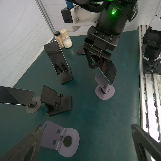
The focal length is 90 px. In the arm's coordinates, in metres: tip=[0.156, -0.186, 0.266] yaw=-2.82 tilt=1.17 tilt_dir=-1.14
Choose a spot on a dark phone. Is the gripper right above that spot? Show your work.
Dark phone: at (108, 71)
Spot straight below the gripper: (105, 148)
Error right in the picture ≈ 0.045 m
Error up in the picture ≈ 0.173 m
Picture right, in the arm's axes = (cos(yaw), sin(yaw)) = (cos(-2.82), sin(-2.82)) = (-0.949, -0.316)
Picture up, in the arm's axes = (-sin(yaw), cos(yaw)) = (0.316, -0.949)
Move = error right × picture right + error up × picture up = 0.045 × (-0.949, -0.316) + 0.173 × (0.316, -0.949) = (0.012, -0.178) m
New position = tip + move = (0.156, -0.186) + (0.012, -0.178) = (0.168, -0.364) m
Length of the move = √(0.012² + (-0.178)²) = 0.178 m
Lined up (within 0.02 m)? 0.178 ≥ 0.02, so no
